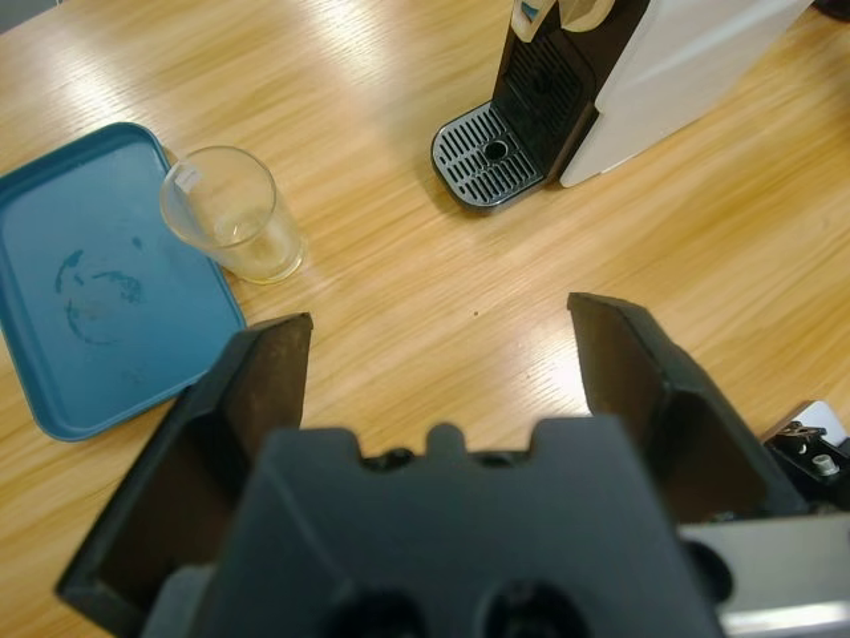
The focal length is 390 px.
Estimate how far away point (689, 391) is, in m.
0.07
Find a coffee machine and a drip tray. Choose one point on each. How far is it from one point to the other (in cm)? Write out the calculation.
Coffee machine: at (600, 79), depth ≈ 23.1 cm
Drip tray: at (482, 162), depth ≈ 33.4 cm
Gap in the image plane ≈ 5.7 cm
Depth gap = 33.4 − 23.1 = 10.3 cm
Distance = √(gap in the image plane² + depth gap²) = √(5.7² + 10.3²) = 11.8 cm
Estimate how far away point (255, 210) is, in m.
0.33
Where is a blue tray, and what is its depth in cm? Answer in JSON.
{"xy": [116, 313], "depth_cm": 31.9}
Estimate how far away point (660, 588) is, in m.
0.04
